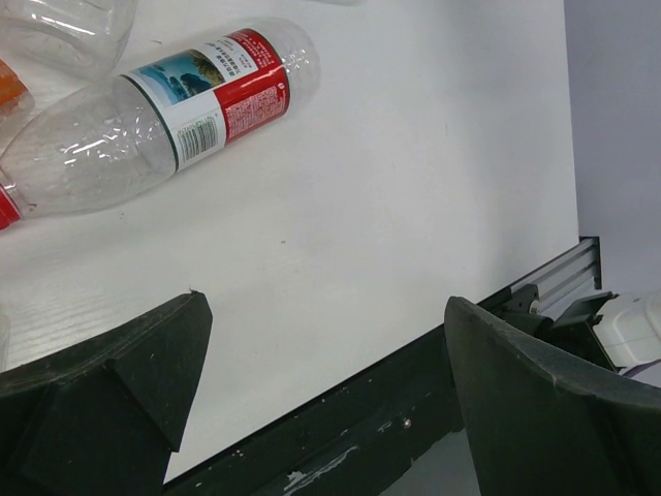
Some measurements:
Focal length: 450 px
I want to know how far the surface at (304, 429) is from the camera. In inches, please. ~15.7 inches
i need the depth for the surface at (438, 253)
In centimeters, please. ~49.6 centimeters
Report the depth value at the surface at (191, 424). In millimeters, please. ~334 millimeters
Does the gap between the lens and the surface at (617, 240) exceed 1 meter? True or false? false
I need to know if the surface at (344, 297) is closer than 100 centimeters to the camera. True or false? true
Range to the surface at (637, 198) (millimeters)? ~677 millimeters
